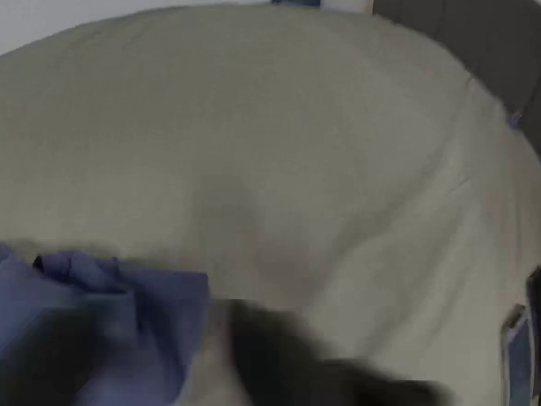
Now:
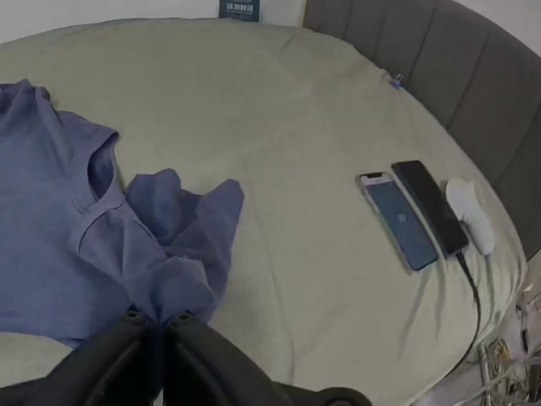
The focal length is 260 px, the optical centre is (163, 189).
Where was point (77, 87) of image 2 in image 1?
[97, 163]
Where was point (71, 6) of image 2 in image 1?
out of view
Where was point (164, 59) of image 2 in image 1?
[236, 87]
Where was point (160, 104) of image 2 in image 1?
[264, 226]
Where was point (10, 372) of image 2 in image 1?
out of view
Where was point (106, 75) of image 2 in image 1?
[144, 129]
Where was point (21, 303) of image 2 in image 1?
out of view
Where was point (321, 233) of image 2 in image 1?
out of view
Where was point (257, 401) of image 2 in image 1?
on the gripper
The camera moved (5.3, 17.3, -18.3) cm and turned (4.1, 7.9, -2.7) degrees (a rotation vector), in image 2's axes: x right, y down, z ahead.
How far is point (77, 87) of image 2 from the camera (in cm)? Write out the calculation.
Match in image 1: (97, 163)
Lens distortion: too large to triangulate
Depth: about 43.6 cm
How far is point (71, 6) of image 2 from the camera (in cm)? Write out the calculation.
Match in image 1: out of view, so can't triangulate
Depth: about 84.8 cm
